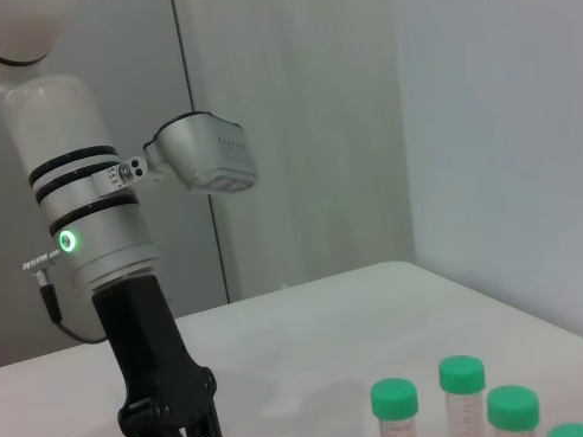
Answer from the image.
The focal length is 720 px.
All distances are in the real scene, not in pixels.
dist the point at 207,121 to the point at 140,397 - 16 cm.
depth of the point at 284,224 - 165 cm.
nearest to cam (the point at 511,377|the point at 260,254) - The point at 511,377.
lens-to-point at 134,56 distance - 198 cm.
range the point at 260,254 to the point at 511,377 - 130 cm.
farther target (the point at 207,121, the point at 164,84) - The point at 164,84.
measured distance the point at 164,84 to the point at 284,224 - 64 cm.
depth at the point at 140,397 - 41 cm.
